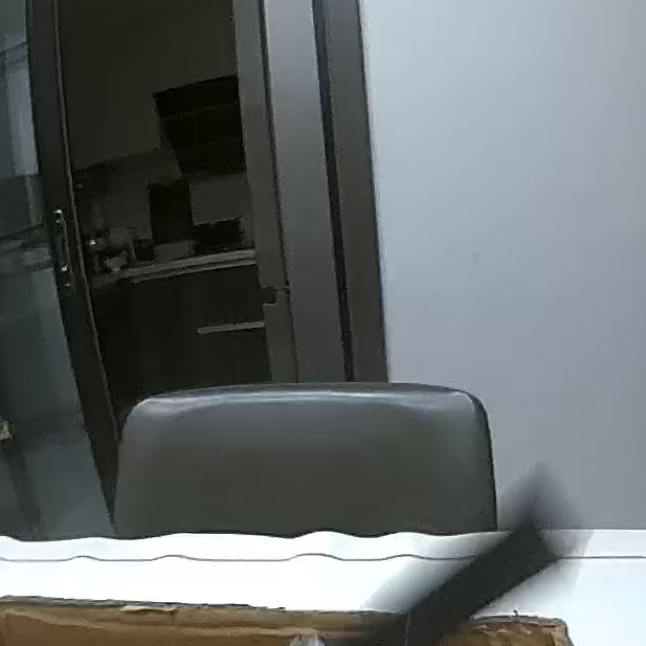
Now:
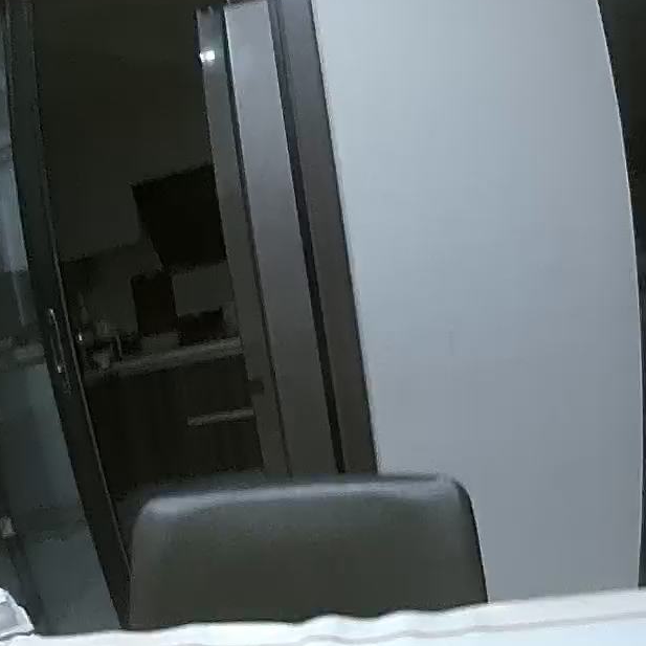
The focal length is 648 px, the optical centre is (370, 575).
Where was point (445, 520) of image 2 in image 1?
[457, 434]
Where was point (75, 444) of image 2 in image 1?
[78, 347]
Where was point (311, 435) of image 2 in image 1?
[322, 345]
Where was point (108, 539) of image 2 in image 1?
[106, 444]
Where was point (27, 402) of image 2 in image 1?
[31, 304]
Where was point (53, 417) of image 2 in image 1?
[57, 319]
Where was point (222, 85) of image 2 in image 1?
out of view
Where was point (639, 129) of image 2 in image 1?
out of view
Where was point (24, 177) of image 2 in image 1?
[39, 76]
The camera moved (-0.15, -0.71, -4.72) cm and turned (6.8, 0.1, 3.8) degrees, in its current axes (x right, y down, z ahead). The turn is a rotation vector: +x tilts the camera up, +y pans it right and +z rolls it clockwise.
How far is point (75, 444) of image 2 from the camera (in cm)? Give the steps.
Match in image 1: (78, 347)
Lens distortion: too large to triangulate
Depth ~ 152.2 cm
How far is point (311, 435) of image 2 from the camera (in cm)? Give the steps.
Match in image 1: (322, 345)
Lens distortion: too large to triangulate
Depth ~ 152.6 cm
